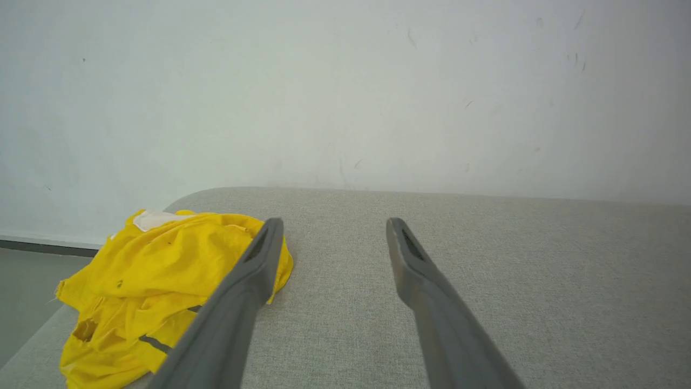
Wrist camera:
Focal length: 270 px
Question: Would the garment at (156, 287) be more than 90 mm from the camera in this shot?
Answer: yes

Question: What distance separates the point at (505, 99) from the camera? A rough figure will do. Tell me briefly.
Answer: The point at (505, 99) sits 461 mm from the camera.

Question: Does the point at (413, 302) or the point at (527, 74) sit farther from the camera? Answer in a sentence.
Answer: Between the point at (413, 302) and the point at (527, 74), the one lying at greater depth is the point at (527, 74).

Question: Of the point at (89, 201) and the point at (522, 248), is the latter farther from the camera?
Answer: no

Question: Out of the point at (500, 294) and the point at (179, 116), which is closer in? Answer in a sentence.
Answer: Comparing the point at (500, 294) with the point at (179, 116), the nearer to the camera is the point at (500, 294).

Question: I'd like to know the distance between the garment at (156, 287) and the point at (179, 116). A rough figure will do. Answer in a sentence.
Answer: Measured point to point, the garment at (156, 287) and the point at (179, 116) are 459 mm apart.

